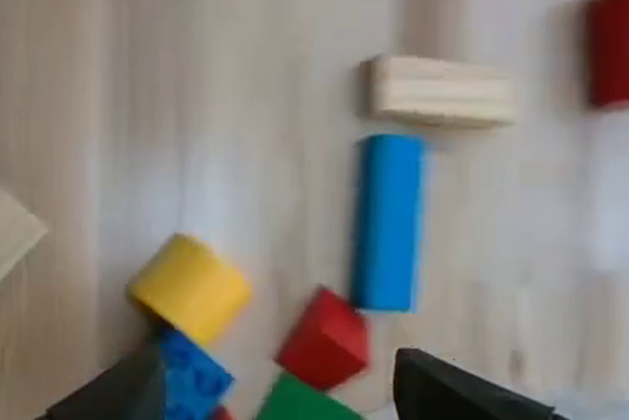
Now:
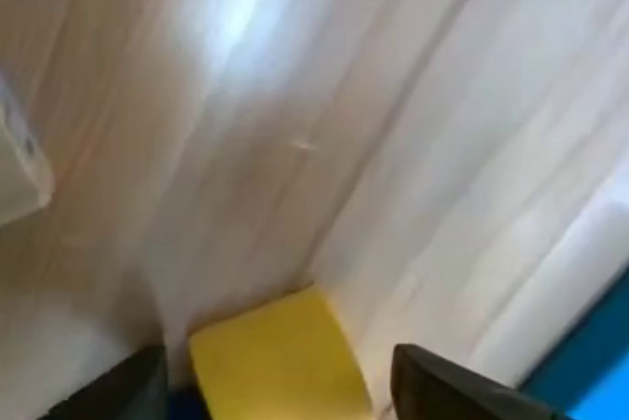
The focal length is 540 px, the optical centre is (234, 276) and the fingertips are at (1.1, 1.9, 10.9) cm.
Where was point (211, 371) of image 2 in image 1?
[153, 294]
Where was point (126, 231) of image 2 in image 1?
[89, 222]
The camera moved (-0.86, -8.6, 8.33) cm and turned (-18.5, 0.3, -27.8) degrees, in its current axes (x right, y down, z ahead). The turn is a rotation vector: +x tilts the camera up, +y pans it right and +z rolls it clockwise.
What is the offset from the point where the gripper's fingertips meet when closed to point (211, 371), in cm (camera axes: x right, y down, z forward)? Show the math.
Same point in image 1: (153, 294)
Lens distortion: small
Without the rotation = (153, 294) rotated by (18.5, -0.3, 27.8) degrees = (190, 78)
Disparity in y = 78 - 371 = -293 px
Pixels from centre = 78 - 276 = -198 px
Depth = (focal length * move down - pixels from centre * move ahead) / disparity = (540 * (-8.6) - (-198) * 8.33) / (-293) = (-4644 - (-1649.34)) / (-293) = -2994.66 / (-293) = 10.2 cm
Right of the camera = (x - centre x) * depth / focal length = (211 - 234) * 10.2 / 540 = -0.4 cm
Down from the camera = (y - centre y) * depth / focal length = (371 - 276) * 10.2 / 540 = 1.8 cm
From the fingertips = (right, down, depth) - fingertips = (-0.4, 1.8, 10.2) - (1.1, 1.9, 10.9) = (-1.5, -0.1, -0.7) cm
If I closed now, would that point be between the fingertips? yes
